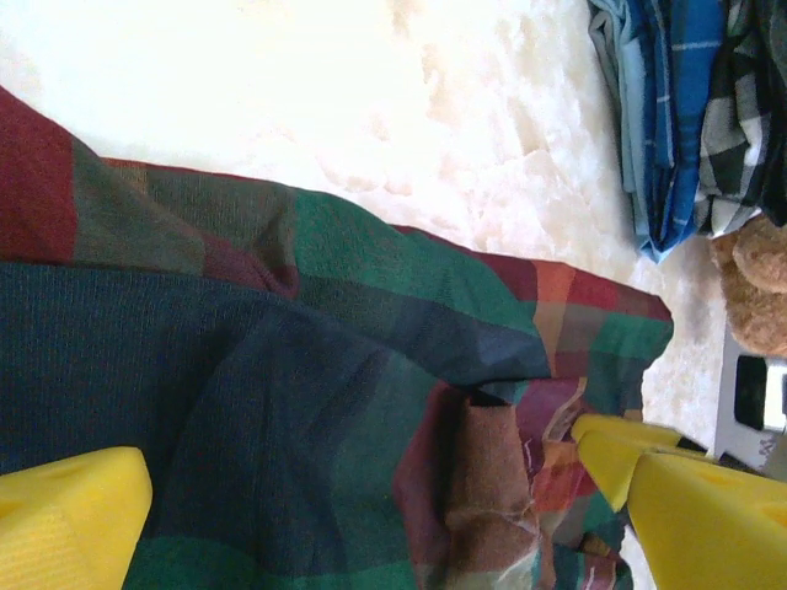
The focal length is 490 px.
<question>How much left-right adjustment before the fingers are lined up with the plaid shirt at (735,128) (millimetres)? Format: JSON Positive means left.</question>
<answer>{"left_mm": -243}</answer>
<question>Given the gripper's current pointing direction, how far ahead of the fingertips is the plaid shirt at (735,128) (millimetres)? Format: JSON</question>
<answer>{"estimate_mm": 286}</answer>
